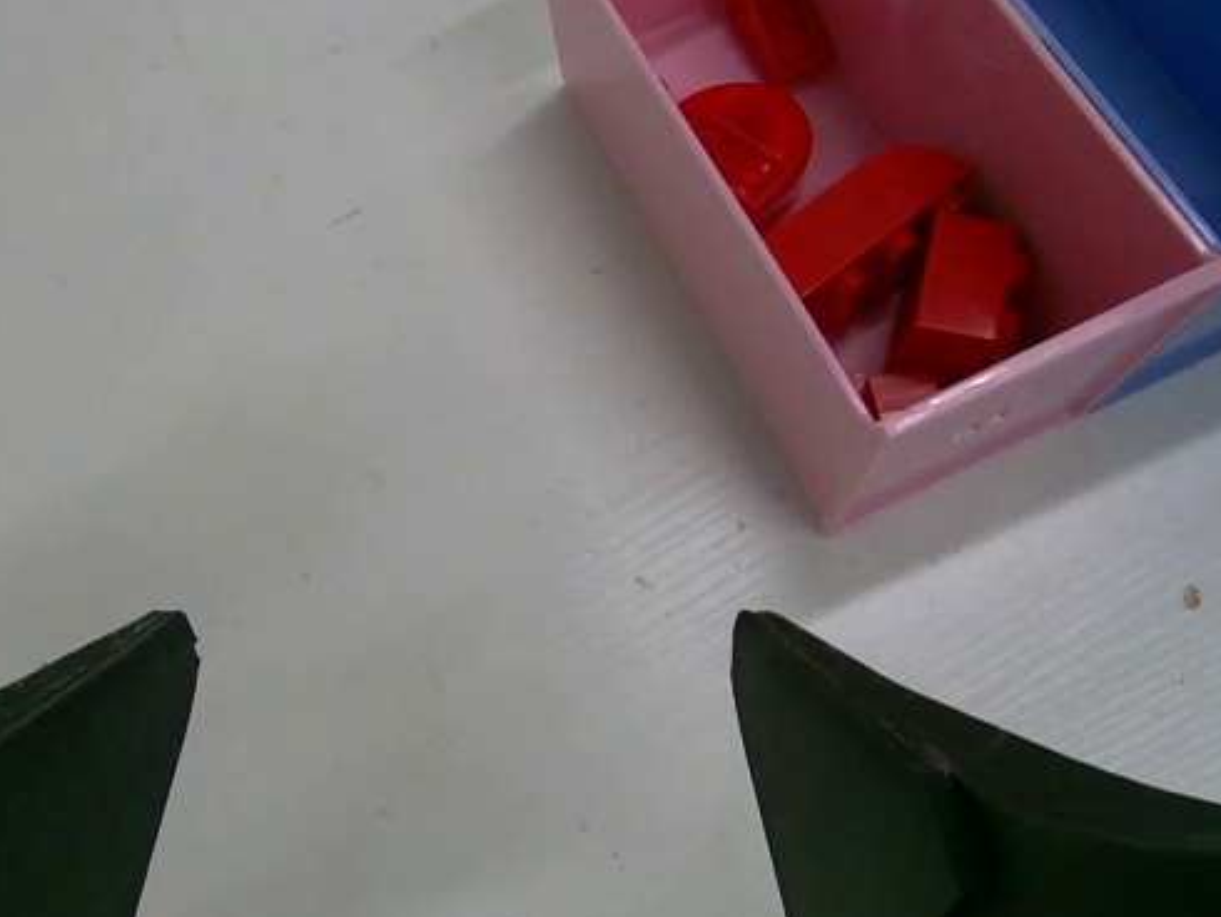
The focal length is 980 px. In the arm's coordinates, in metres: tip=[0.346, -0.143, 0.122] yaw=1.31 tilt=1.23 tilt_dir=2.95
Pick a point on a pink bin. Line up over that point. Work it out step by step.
Pink bin: pixel (943, 66)
Spot straight below the gripper: (550, 726)
Gap right in the picture ≈ 0.105 m
Gap up in the picture ≈ 0.146 m
Picture right, in the arm's axes = (cos(yaw), sin(yaw)) = (cos(1.31), sin(1.31)) = (0.258, 0.966)
Picture up, in the arm's axes = (-sin(yaw), cos(yaw)) = (-0.966, 0.258)
Move = gap right × picture right + gap up × picture up = 0.105 × (0.258, 0.966) + 0.146 × (-0.966, 0.258) = (-0.114, 0.139) m
Target = tip + move = (0.346, -0.143) + (-0.114, 0.139) = (0.232, -0.004) m
Distance to move = √((-0.114)² + 0.139²) = 0.180 m
Lined up to begin with (within 0.02 m)? 0.180 ≥ 0.02, so no
